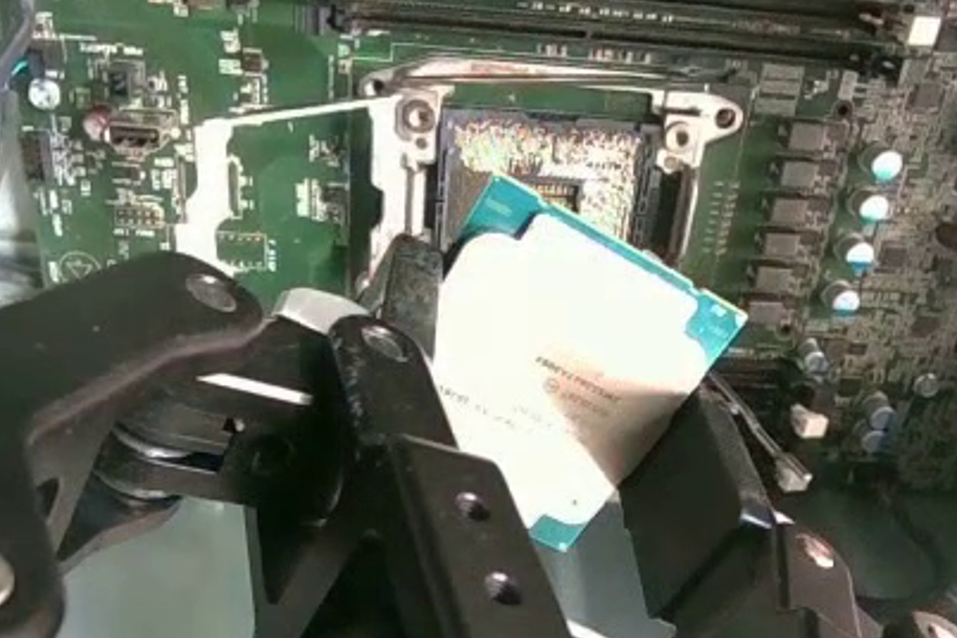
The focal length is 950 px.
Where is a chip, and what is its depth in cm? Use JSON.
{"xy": [565, 358], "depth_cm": 14.1}
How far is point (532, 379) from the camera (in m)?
0.142
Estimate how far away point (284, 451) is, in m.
0.110
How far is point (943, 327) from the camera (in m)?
0.292
